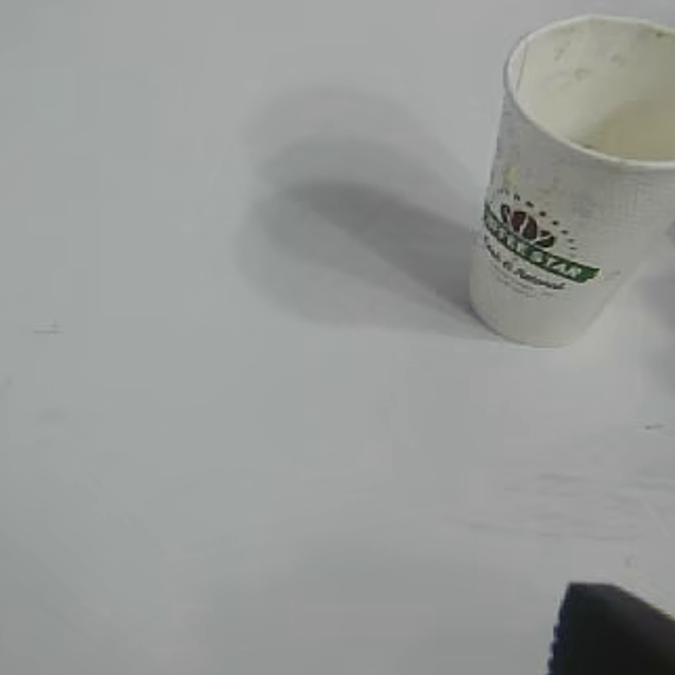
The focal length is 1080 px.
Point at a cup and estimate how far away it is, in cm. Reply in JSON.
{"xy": [621, 110], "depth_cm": 45.3}
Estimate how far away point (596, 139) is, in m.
0.465
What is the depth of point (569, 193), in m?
0.399
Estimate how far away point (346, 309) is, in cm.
49.4
